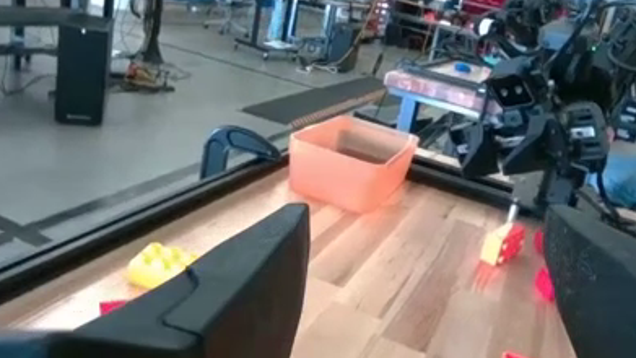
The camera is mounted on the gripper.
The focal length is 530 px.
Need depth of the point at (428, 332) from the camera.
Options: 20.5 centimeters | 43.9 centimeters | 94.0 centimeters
43.9 centimeters
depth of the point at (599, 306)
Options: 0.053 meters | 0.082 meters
0.082 meters
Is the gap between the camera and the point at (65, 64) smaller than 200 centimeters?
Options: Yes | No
No
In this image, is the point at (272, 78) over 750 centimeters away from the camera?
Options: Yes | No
No
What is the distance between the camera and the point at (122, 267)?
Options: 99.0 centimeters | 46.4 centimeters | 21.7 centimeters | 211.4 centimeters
46.4 centimeters
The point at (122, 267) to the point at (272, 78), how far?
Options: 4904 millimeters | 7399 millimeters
4904 millimeters
